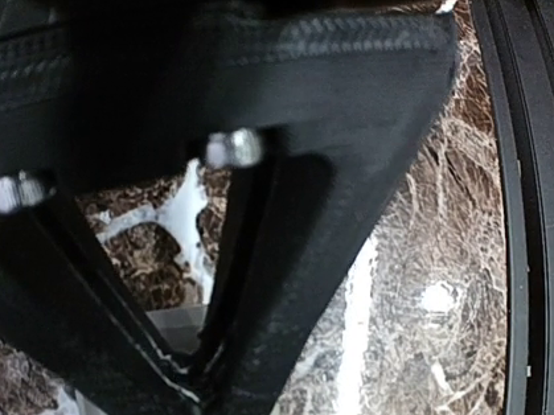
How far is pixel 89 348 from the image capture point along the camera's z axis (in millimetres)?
53

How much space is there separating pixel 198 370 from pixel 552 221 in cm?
14.8

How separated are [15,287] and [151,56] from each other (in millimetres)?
29

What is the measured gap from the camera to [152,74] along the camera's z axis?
35mm

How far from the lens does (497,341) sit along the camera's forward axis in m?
0.135

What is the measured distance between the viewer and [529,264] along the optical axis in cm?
14.9

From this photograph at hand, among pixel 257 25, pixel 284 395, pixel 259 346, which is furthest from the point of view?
pixel 284 395

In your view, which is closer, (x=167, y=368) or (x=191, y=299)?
(x=167, y=368)

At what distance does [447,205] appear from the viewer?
0.492 ft

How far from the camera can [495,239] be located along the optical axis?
14.9 centimetres

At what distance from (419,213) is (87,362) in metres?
0.120

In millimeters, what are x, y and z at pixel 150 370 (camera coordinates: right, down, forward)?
(-19, 24, 63)

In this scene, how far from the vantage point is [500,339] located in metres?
0.136

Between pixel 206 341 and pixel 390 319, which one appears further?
pixel 390 319

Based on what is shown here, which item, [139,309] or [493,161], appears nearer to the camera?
[139,309]

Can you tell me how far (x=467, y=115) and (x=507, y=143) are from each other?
20 mm

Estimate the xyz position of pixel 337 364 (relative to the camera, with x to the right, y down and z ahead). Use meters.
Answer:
(0.018, 0.045, 0.125)

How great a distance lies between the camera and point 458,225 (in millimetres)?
148

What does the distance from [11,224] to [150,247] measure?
8.7 cm

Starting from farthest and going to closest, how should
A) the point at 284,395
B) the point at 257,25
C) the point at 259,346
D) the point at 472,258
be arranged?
the point at 472,258 → the point at 284,395 → the point at 259,346 → the point at 257,25

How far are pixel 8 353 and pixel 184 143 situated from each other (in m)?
0.108

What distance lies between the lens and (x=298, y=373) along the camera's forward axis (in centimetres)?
12.2

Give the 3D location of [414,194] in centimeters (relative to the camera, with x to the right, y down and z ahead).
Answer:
(4.7, -0.5, 14.9)
